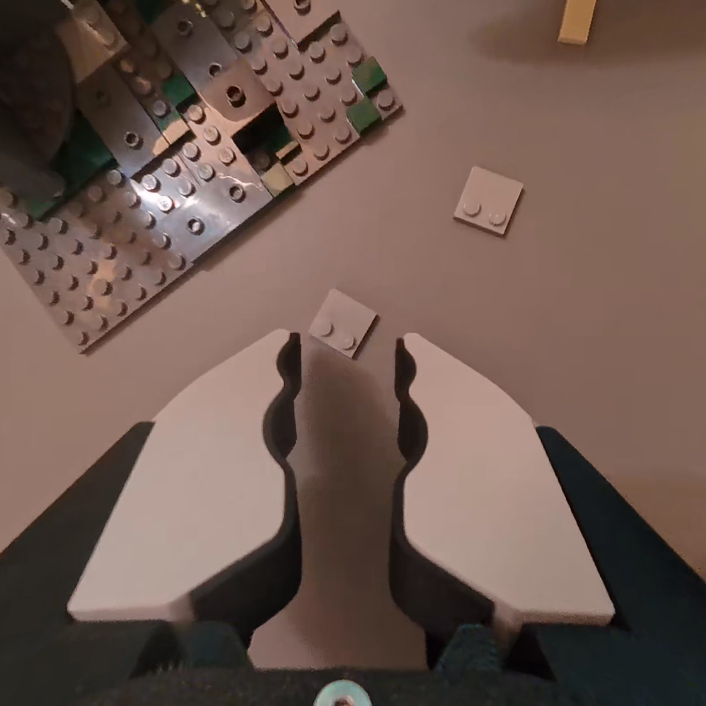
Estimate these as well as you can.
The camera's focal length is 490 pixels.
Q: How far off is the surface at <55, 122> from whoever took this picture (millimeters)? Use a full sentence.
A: The estimated depth of the surface at <55, 122> from the camera is 152mm.
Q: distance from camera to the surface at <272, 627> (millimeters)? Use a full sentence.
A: From the viewpoint of this photo, the surface at <272, 627> is 158mm away.
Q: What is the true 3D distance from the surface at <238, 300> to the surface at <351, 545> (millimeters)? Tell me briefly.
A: Straight-line distance, the surface at <238, 300> to the surface at <351, 545>: 87mm.
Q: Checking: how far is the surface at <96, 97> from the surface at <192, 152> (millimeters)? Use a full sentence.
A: The direct distance between the surface at <96, 97> and the surface at <192, 152> works out to 33mm.
